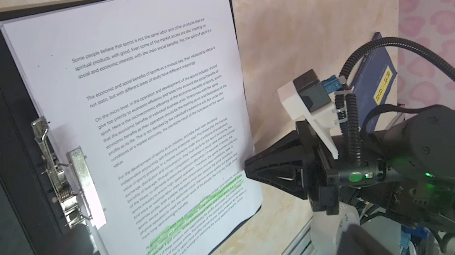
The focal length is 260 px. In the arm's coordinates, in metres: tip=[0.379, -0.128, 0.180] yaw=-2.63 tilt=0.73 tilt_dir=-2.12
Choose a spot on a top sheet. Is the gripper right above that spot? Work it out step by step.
Top sheet: at (158, 121)
Where the gripper would land: (90, 132)
Gap right in the image ≈ 0.065 m
Gap up in the image ≈ 0.000 m
Image right, in the arm's axes = (cos(yaw), sin(yaw)) = (cos(-2.63), sin(-2.63)) = (-0.872, -0.490)
Image up, in the arm's axes = (-sin(yaw), cos(yaw)) = (0.490, -0.872)
Move = gap right × image right + gap up × image up = 0.065 × (-0.872, -0.490) + 0.000 × (0.490, -0.872) = (-0.057, -0.032) m
Target = tip + move = (0.379, -0.128) + (-0.057, -0.032) = (0.322, -0.160) m
Length of the move = √((-0.057)² + (-0.032)²) = 0.065 m
Lined up (within 0.02 m)? 0.065 ≥ 0.02, so no
